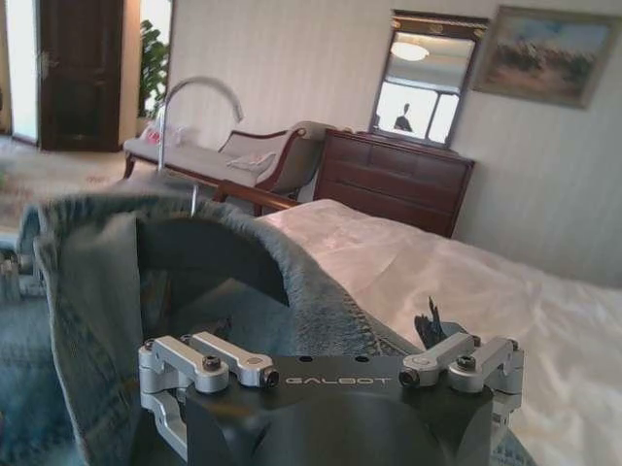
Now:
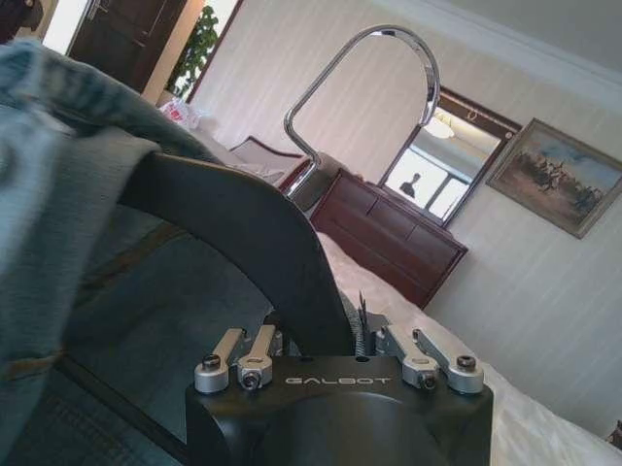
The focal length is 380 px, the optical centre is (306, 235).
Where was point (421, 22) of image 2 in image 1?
out of view
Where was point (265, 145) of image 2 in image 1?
[249, 133]
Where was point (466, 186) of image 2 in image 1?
[456, 99]
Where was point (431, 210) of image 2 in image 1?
[430, 135]
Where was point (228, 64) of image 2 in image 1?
[186, 69]
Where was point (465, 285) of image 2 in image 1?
[485, 196]
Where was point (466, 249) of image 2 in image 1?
[473, 162]
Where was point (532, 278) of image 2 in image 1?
[549, 165]
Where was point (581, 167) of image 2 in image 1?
[564, 37]
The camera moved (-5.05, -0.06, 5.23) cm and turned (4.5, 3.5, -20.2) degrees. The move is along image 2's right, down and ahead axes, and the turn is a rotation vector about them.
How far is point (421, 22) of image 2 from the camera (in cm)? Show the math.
Match in image 1: out of view, so can't triangulate
Estimated depth ≈ 315.0 cm
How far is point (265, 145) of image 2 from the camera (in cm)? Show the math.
Match in image 1: (249, 133)
Lens distortion: small
Without the rotation = (249, 133) rotated by (-4.5, -3.5, 20.2) degrees = (260, 146)
Shift in x = 260 − 265 = -5 px, too small to triangulate
Estimated depth ≈ 369.7 cm
